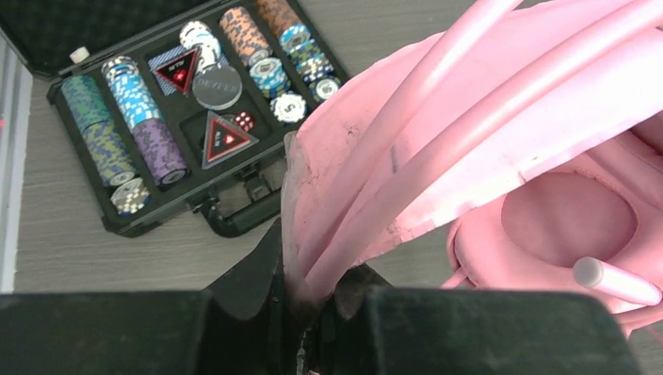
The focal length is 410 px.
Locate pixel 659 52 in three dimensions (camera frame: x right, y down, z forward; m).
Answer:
(0.068, -0.028, 0.087)

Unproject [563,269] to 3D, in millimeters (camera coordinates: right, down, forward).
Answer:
(102, 36, 184)

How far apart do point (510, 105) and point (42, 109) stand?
60.4cm

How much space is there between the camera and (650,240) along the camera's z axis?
172mm

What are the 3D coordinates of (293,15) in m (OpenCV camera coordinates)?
(-0.048, -0.213, 0.498)

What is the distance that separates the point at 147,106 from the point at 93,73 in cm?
9.2

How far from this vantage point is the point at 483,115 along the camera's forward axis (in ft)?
0.27

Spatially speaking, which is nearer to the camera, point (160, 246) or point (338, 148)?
point (338, 148)

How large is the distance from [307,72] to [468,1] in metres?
0.29

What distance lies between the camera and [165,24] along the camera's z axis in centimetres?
49.6

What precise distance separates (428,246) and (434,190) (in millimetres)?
426

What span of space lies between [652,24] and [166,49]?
518 mm

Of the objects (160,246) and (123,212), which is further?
(160,246)

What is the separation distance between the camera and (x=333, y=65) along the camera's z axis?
49.9 cm

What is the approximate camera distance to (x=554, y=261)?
0.611ft

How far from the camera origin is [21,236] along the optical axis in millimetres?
468

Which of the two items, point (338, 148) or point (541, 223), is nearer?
point (338, 148)

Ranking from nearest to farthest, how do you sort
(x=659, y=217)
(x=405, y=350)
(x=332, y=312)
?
(x=405, y=350) < (x=332, y=312) < (x=659, y=217)

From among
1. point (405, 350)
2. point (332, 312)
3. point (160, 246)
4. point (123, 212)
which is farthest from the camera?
point (160, 246)

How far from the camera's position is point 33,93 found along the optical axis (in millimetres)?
518

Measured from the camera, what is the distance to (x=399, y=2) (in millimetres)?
594

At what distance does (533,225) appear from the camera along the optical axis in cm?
19.0
